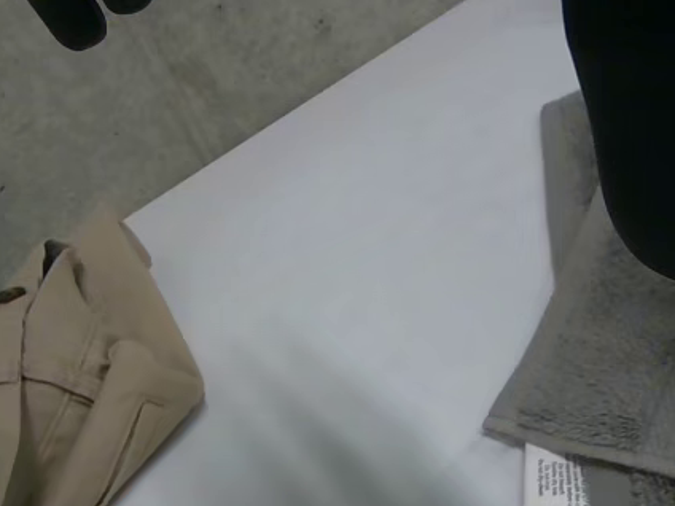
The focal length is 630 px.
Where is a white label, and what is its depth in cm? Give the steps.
Location: (557, 497)
Edge pixels: (523, 494), (588, 496)
Apparent span = √((588 - 523)² + (496 - 494)²) = 65 px
True span ≈ 2.2 cm
Depth = focal length × true span / apparent span = 630 × 2.2 / 65 = 21.3 cm
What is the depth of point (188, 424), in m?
0.346
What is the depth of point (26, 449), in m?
0.285
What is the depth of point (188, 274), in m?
0.506
